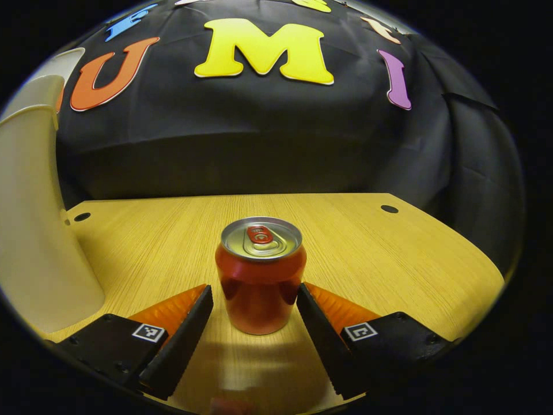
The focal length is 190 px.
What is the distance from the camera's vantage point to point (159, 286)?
17.6 cm

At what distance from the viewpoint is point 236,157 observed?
1.381 ft

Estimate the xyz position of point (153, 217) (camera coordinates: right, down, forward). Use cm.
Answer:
(-27.0, 2.2, 34.1)

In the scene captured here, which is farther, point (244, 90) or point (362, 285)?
point (244, 90)

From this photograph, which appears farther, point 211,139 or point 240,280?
point 211,139

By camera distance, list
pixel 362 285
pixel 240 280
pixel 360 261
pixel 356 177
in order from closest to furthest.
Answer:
pixel 240 280, pixel 362 285, pixel 360 261, pixel 356 177

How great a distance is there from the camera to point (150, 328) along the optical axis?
5.7 centimetres

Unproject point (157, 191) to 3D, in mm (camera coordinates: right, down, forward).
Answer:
(-316, -51, 417)

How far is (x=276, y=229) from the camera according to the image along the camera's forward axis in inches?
5.06

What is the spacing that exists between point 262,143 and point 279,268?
0.38m

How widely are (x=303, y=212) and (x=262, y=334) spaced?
0.30 meters

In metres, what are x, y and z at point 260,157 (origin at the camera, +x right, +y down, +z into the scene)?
(-0.037, -0.139, 0.436)

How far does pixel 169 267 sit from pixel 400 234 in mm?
435

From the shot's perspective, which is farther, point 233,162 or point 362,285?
point 233,162

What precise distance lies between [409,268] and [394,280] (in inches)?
2.08

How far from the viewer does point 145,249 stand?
9.33 inches

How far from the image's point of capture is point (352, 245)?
0.29 meters

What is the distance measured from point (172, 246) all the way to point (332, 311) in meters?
0.26

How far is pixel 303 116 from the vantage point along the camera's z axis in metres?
0.40

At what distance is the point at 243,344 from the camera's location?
0.12m

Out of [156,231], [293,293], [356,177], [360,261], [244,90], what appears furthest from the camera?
[356,177]

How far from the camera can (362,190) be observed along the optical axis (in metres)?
0.55

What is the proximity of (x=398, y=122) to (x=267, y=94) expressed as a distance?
454 millimetres
